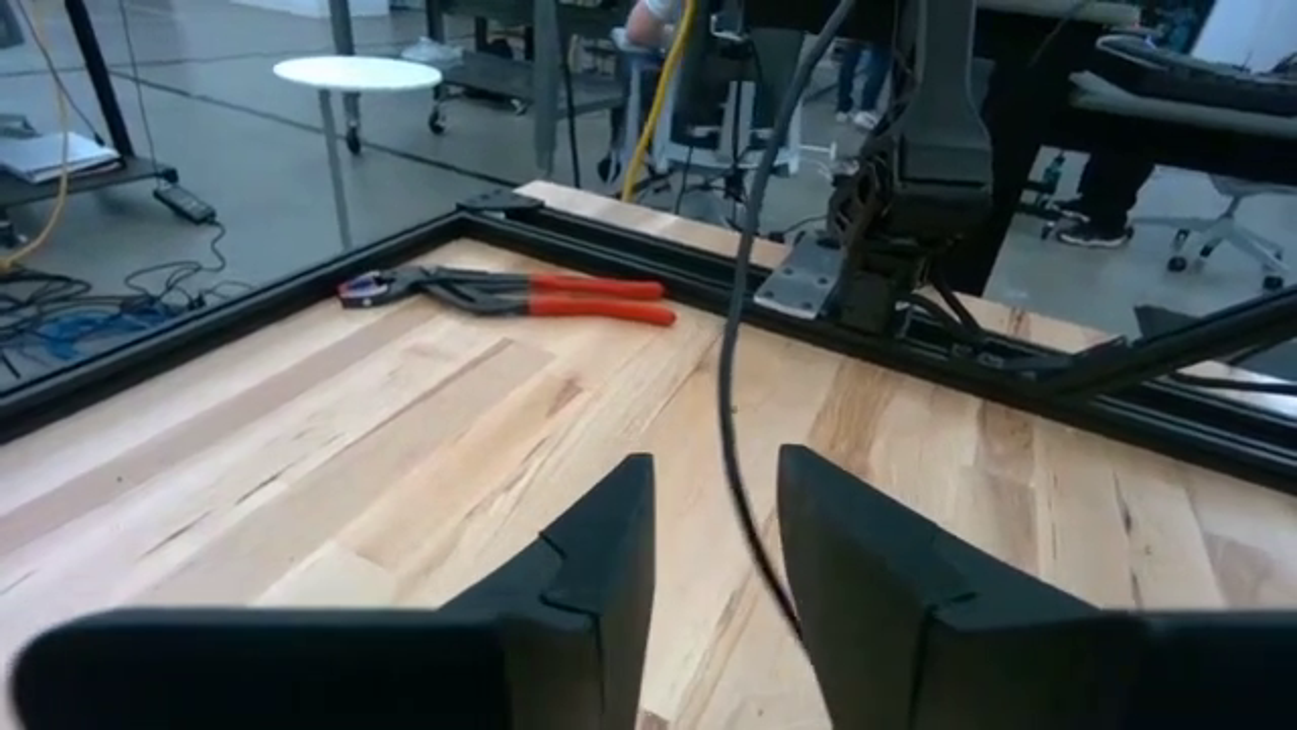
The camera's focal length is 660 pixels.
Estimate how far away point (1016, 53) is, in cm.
73.6
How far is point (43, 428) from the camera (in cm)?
35.7
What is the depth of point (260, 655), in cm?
3.4
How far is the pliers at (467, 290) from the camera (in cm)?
52.0
